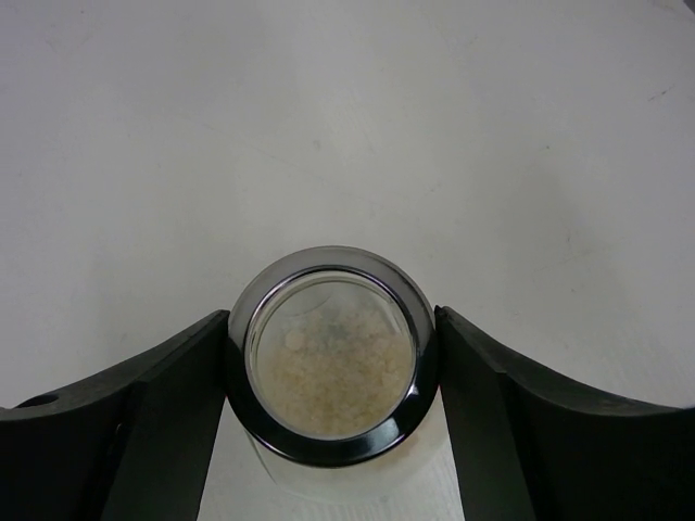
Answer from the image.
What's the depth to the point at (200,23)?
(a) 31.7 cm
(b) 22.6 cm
a
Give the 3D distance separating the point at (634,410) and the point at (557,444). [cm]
1.2 cm.
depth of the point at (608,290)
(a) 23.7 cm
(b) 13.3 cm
a
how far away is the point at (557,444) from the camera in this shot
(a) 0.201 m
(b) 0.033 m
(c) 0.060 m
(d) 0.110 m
c
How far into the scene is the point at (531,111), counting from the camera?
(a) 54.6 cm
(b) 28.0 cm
b
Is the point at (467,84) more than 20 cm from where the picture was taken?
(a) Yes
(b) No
a
